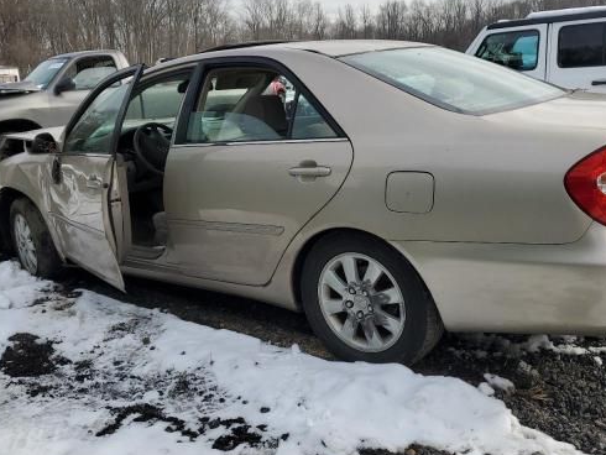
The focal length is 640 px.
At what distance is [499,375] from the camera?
3.02m

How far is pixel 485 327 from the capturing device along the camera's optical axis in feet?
9.08

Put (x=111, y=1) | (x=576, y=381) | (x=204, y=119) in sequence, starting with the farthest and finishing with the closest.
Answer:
(x=111, y=1)
(x=204, y=119)
(x=576, y=381)

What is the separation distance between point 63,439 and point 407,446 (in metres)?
1.44

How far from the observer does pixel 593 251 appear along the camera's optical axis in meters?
2.41

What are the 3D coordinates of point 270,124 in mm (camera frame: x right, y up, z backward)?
(-173, 547, -3398)

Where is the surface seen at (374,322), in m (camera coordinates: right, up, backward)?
(0.34, -0.45, -3.09)

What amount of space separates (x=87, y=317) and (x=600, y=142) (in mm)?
3171

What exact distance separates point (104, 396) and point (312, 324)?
3.48ft

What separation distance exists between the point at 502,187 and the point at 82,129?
2.91 metres

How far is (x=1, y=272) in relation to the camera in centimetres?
502

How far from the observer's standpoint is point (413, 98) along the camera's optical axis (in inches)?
115

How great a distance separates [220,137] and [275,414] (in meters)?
1.55

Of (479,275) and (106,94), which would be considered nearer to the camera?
(479,275)

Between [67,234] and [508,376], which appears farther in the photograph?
[67,234]

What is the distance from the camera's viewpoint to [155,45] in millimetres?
76073

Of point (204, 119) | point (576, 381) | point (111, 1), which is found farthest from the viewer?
point (111, 1)

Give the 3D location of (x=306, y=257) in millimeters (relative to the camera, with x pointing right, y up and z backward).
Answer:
(17, -152, -3250)

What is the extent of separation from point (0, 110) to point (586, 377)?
9146 mm

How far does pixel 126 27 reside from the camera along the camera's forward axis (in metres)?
75.6

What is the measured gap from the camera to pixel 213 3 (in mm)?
79260

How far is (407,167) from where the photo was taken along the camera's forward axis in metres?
2.76

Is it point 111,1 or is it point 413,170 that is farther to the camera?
point 111,1
